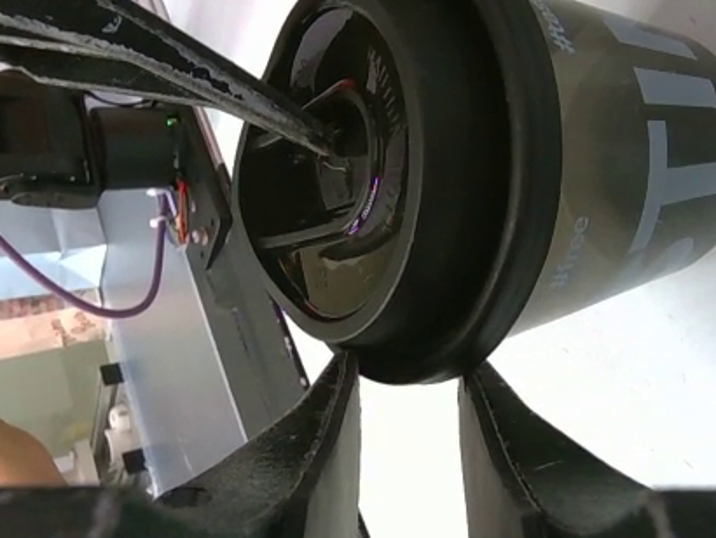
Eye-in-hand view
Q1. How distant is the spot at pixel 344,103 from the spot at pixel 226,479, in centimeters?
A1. 8

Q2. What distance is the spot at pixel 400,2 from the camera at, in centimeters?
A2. 12

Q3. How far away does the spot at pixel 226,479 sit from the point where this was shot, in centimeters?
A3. 8

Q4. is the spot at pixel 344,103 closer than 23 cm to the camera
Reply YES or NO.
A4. YES.

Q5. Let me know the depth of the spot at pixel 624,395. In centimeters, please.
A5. 21

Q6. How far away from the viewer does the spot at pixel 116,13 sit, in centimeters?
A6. 12

